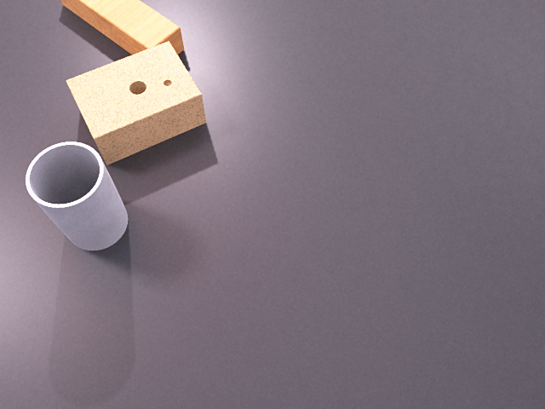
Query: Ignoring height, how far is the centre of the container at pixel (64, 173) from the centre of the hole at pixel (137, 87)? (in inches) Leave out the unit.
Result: 3.6
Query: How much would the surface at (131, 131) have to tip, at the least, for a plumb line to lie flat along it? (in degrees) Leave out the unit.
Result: 0
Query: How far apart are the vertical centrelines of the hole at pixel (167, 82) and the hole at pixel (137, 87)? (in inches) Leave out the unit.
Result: 0.8
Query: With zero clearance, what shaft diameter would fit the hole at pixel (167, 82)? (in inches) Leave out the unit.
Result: 0.2
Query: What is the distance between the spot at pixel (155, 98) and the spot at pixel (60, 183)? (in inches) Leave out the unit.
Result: 3.4
